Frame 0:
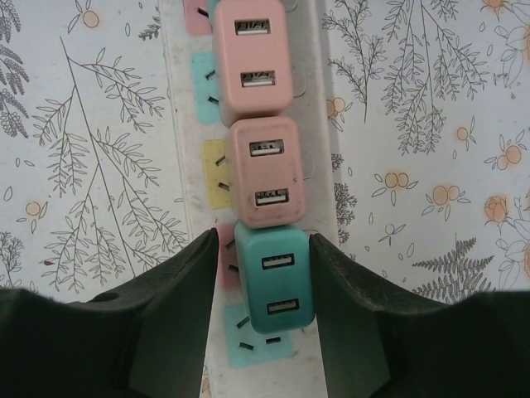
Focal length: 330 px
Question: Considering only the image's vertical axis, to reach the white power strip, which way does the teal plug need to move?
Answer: Down.

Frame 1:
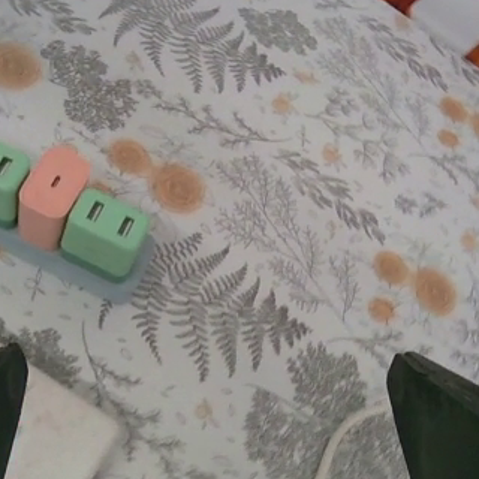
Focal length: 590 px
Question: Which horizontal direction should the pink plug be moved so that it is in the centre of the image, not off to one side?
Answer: Right.

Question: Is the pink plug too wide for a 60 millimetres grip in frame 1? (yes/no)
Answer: No.

